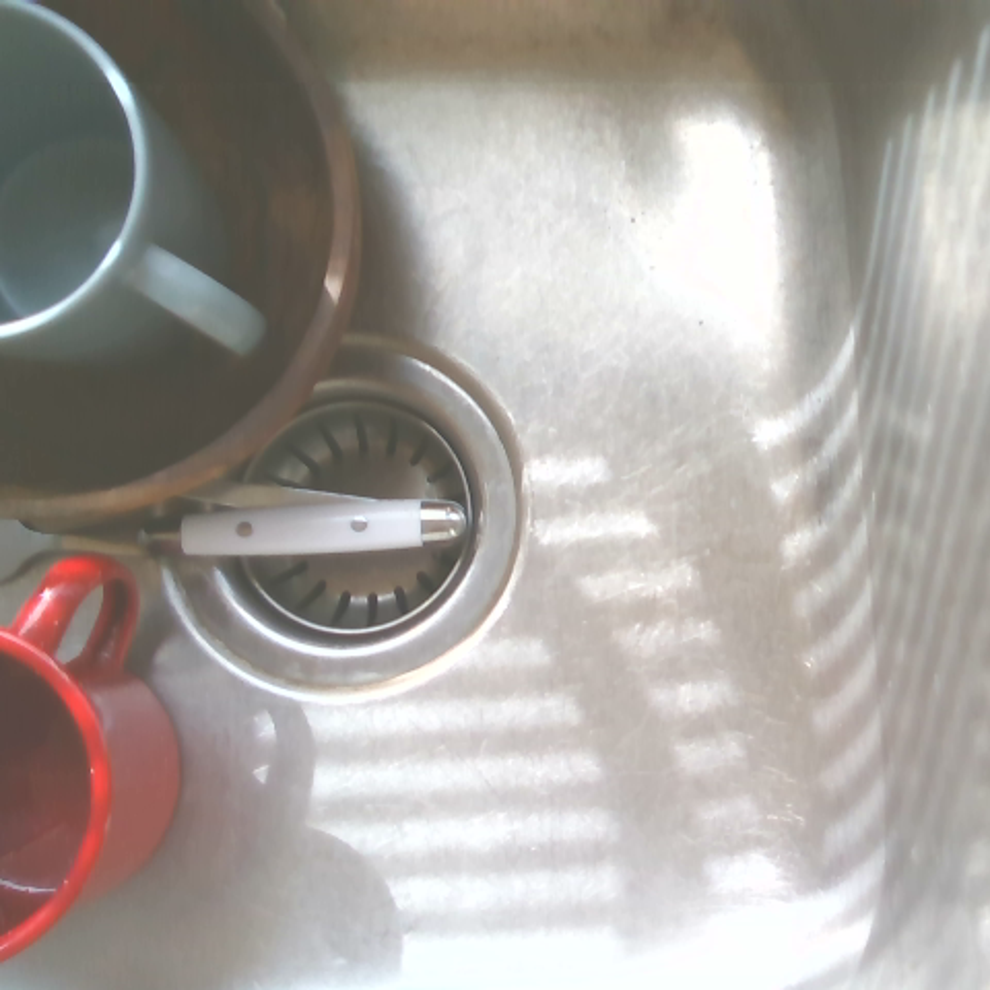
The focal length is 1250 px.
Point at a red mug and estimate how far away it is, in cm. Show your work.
Pixel: (124, 751)
Edges: (89, 557), (89, 896)
Span in the image = 896 - 557 = 339 px
True span ~ 9.4 cm
Depth = focal length * true span / span in the image = 1250 * 9.4 / 339 = 34.7 cm
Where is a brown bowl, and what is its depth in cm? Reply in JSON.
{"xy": [312, 246], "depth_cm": 38.9}
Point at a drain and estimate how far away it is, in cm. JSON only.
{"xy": [380, 599], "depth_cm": 41.7}
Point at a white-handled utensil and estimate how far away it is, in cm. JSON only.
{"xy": [312, 529], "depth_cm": 39.9}
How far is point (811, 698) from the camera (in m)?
0.415
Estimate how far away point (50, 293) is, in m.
0.391
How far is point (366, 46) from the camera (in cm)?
42.1
